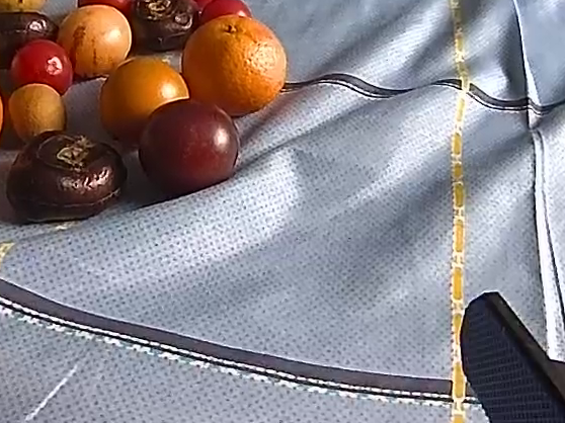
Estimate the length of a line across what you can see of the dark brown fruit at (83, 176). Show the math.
Actual size ≈ 4.6 cm
Opposite edges: (7, 176), (125, 176)
Size in the image = 125 - 7 = 118 px
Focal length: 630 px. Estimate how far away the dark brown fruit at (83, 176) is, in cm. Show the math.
Depth = focal length × actual size / size in the image = 630 × 4.6 / 118 = 24.6 cm
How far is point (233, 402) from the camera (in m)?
0.172
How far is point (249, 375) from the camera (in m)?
0.180
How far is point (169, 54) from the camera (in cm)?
33.2
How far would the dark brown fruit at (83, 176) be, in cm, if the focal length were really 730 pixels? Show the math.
Depth = focal length × actual size / size in the image = 730 × 4.6 / 118 = 28.5 cm
